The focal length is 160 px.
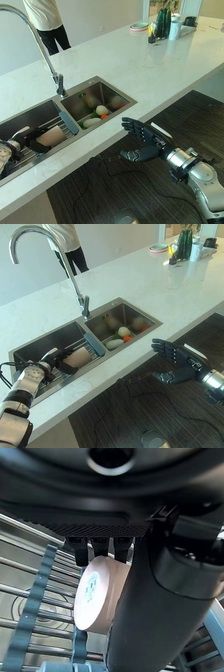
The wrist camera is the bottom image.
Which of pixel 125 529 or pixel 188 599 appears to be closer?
pixel 188 599

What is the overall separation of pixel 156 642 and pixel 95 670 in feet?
0.13

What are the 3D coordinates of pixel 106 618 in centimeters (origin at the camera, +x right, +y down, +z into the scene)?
(-0.4, 4.2, 10.9)

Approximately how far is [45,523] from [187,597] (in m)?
0.06

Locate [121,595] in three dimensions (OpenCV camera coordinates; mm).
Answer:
(5, 18, 80)

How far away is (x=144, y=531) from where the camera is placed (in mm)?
79

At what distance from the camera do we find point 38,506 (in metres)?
0.06

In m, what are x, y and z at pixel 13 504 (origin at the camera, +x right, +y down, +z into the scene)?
(-0.034, -0.019, 0.055)

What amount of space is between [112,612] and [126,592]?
0.04 m

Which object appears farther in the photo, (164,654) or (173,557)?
(164,654)

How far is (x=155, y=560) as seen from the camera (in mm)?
57

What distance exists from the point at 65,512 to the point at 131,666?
0.08m

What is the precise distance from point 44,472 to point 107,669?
0.10 meters

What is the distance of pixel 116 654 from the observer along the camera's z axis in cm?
8.5

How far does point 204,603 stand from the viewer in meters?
0.06

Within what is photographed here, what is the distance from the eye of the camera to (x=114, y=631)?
3.30 inches

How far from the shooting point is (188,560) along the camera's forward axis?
5.1cm

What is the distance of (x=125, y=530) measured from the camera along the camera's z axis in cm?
8.0

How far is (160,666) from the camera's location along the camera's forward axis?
0.259 feet

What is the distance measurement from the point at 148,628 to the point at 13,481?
2.89 inches
